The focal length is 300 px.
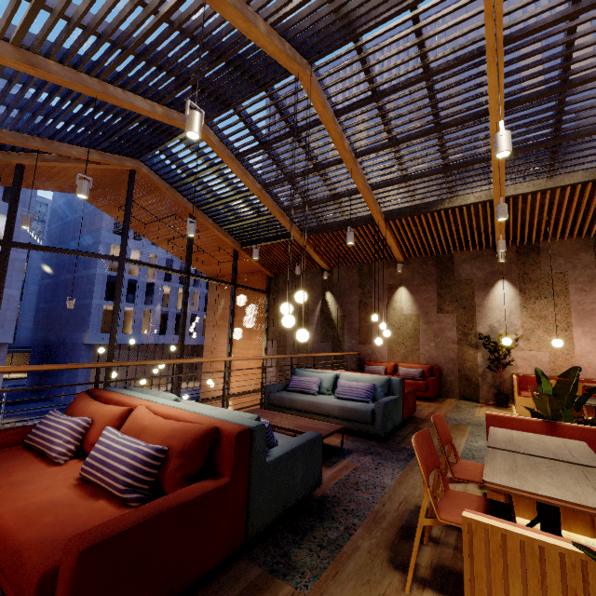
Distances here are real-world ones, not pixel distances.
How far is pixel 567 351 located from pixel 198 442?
8879 millimetres

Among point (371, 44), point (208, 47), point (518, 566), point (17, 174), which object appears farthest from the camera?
point (371, 44)

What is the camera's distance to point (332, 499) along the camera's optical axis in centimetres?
284

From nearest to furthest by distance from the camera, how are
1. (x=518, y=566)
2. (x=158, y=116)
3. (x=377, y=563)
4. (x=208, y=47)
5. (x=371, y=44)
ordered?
(x=518, y=566) → (x=377, y=563) → (x=208, y=47) → (x=158, y=116) → (x=371, y=44)

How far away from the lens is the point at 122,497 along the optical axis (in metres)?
1.81

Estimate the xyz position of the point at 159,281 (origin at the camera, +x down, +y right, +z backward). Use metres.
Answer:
(-1.87, -15.85, -34.16)

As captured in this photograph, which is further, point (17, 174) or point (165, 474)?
point (17, 174)

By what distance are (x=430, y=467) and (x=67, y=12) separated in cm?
633

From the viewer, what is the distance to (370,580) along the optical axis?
189 centimetres

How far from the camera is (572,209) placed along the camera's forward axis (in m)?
6.60

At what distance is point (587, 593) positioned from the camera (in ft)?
3.35

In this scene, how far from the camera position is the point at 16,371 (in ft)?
9.59

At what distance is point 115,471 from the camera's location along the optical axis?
1891mm

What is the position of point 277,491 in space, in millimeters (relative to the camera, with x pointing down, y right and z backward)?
(1505, -163, -2320)

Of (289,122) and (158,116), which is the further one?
(289,122)

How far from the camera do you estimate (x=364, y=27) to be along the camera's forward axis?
4.45m

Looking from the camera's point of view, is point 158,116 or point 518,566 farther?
point 158,116

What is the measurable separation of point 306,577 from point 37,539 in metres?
1.53

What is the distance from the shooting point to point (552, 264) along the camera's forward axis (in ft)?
24.9

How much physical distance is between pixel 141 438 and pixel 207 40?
5306 millimetres

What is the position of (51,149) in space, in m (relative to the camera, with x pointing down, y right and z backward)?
(-3.21, -5.32, -6.43)

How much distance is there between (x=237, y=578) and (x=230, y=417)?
0.96 m

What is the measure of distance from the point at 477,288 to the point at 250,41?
25.8 ft
